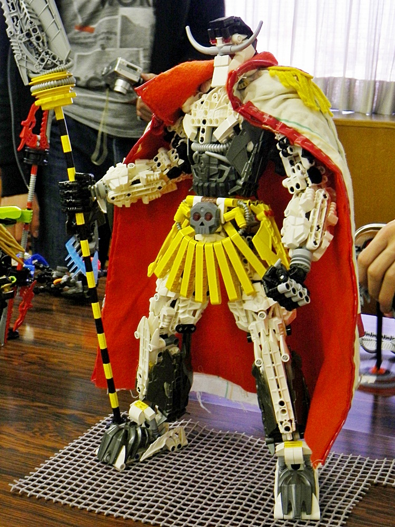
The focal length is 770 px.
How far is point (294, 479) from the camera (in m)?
0.678
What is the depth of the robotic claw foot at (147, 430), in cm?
77.5
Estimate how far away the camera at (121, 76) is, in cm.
172.0
